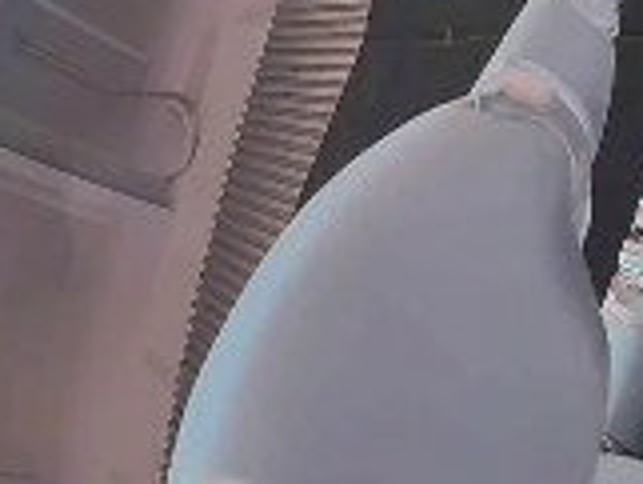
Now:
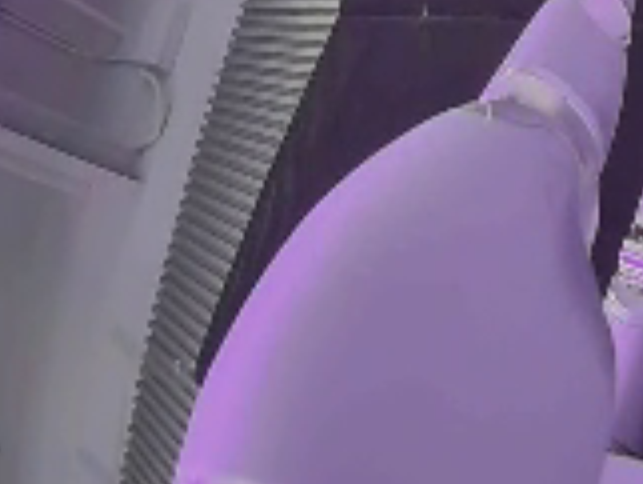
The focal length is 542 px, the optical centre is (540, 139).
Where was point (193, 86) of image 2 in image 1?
[221, 114]
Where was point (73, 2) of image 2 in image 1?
[100, 35]
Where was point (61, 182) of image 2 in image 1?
[92, 212]
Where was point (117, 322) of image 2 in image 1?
[150, 347]
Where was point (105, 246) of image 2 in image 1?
[137, 273]
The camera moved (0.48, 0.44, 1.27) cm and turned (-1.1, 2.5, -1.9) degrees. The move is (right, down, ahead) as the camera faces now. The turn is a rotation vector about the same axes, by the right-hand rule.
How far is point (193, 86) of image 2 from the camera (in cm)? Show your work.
In image 1: (221, 114)
Lens distortion: too large to triangulate
Depth by eye ≈ 154.2 cm
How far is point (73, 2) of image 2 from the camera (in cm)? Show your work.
In image 1: (100, 35)
Lens distortion: too large to triangulate
Depth by eye ≈ 143.9 cm
